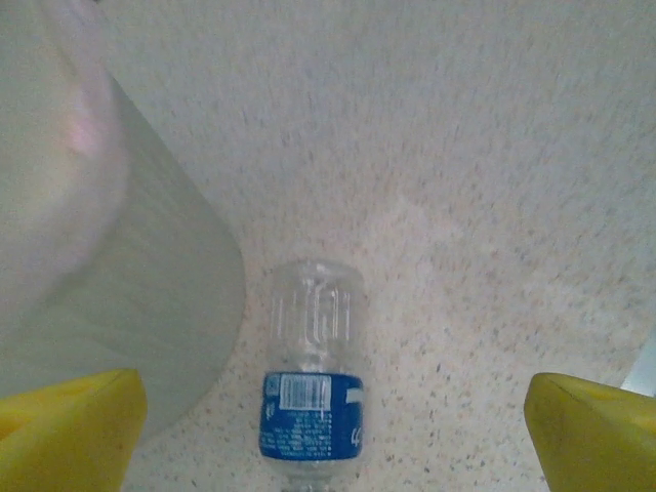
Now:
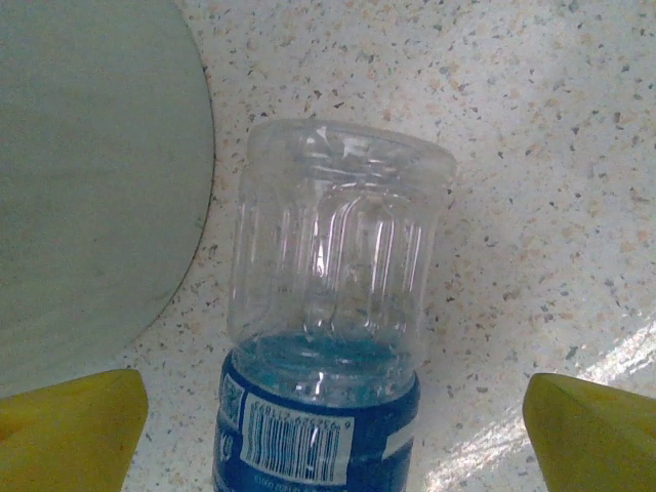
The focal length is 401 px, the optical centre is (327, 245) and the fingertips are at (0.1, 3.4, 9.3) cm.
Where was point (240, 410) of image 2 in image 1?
[278, 384]
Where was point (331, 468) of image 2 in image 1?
[323, 401]
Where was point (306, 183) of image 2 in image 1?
[304, 282]
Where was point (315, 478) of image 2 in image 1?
[316, 406]
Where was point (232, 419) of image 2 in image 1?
[274, 391]
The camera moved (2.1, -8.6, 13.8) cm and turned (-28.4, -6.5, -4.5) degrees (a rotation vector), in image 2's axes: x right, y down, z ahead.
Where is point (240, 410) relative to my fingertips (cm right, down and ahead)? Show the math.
In image 1: (278, 384)
Lens distortion: small
Corrected for the turn = (278, 384) rotated by (28.4, 6.5, 4.5) degrees = (323, 177)
Shift in y = 177 - 410 = -233 px
Pixels from centre = 177 - 245 = -68 px
Depth = (focal length * move down - pixels from centre * move ahead) / shift = (401 * (-8.6) - (-68) * 13.8) / (-233) = (-3448.6 - (-938.4)) / (-233) = -2510.2 / (-233) = 10.8 cm
Right of the camera = (x - centre x) * depth / focal length = (240 - 327) * 10.8 / 401 = -2.3 cm
Down from the camera = (y - centre y) * depth / focal length = (410 - 245) * 10.8 / 401 = 4.4 cm
From the fingertips = (right, down, depth) - fingertips = (-2.3, 4.4, 10.8) - (0.1, 3.4, 9.3) = (-2.4, 1.0, 1.5) cm
Would closing now pinch that exact spot? maybe
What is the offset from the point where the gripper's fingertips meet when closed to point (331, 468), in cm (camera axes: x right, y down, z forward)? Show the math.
In image 1: (323, 401)
Lens distortion: small
Corrected for the turn = (323, 401) rotated by (28.4, 6.5, 4.5) degrees = (364, 196)
Shift in y = 196 - 468 = -272 px
Pixels from centre = 196 - 245 = -49 px
Depth = (focal length * move down - pixels from centre * move ahead) / shift = (401 * (-8.6) - (-49) * 13.8) / (-272) = (-3448.6 - (-676.2)) / (-272) = -2772.4 / (-272) = 10.2 cm
Right of the camera = (x - centre x) * depth / focal length = (331 - 327) * 10.2 / 401 = 0.1 cm
Down from the camera = (y - centre y) * depth / focal length = (468 - 245) * 10.2 / 401 = 5.7 cm
From the fingertips = (right, down, depth) - fingertips = (0.1, 5.7, 10.2) - (0.1, 3.4, 9.3) = (0.0, 2.3, 0.9) cm
Would closing now pinch that exact spot? no
